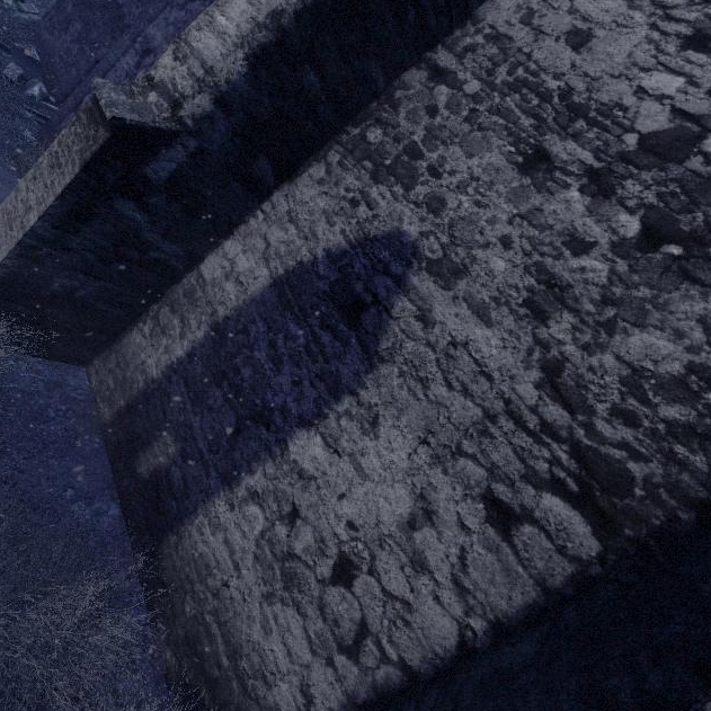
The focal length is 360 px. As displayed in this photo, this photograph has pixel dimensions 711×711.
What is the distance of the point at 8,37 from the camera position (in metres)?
7.79

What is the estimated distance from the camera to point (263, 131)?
2926 mm

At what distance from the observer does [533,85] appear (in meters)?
2.63

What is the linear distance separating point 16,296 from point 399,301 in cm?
309

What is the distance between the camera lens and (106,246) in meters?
2.99

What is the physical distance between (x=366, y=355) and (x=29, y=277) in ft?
9.03

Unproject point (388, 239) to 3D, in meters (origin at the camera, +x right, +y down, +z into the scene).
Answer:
(0.25, -0.90, 2.78)

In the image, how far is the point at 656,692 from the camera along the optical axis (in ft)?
3.35

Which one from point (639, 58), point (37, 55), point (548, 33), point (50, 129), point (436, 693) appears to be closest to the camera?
point (436, 693)

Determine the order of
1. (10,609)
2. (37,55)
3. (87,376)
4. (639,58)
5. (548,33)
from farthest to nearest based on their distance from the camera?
(37,55), (87,376), (548,33), (639,58), (10,609)

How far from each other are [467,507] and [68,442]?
335 centimetres

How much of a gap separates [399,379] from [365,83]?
2.52 meters

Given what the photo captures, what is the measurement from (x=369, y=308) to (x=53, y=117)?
21.7ft

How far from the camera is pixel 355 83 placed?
3000 mm

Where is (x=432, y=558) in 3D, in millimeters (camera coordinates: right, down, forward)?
(455, 1202, 2134)

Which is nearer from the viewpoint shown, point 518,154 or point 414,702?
point 414,702

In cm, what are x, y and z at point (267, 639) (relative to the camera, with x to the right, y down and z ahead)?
(-58, 189, 239)

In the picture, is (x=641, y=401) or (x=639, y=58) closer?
(x=641, y=401)

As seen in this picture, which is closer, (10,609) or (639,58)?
(10,609)

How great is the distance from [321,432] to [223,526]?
3.49 ft

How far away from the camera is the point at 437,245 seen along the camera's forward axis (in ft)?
8.57

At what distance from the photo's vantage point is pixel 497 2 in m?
2.93

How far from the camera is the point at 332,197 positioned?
10.2ft
